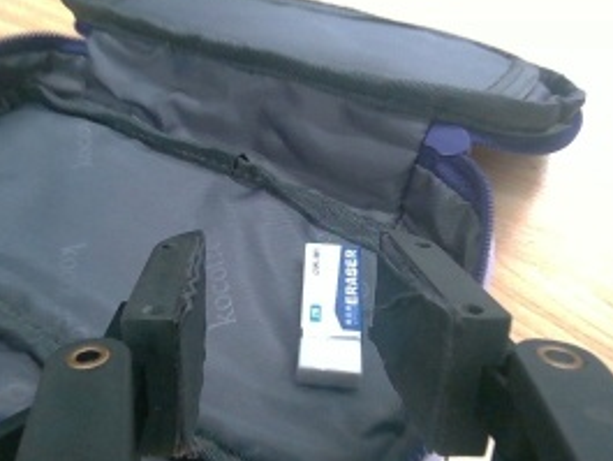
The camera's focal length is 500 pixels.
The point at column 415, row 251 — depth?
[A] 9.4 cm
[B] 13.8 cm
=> A
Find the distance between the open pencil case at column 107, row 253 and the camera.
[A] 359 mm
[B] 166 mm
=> B
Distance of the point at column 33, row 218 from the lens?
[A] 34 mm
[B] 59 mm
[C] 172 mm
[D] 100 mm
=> C
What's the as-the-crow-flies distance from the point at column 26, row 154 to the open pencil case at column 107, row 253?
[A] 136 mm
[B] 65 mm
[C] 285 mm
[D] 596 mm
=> B
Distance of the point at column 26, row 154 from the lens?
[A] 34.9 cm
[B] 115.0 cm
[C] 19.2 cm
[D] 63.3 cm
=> C
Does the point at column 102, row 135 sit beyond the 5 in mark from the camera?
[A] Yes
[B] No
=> A
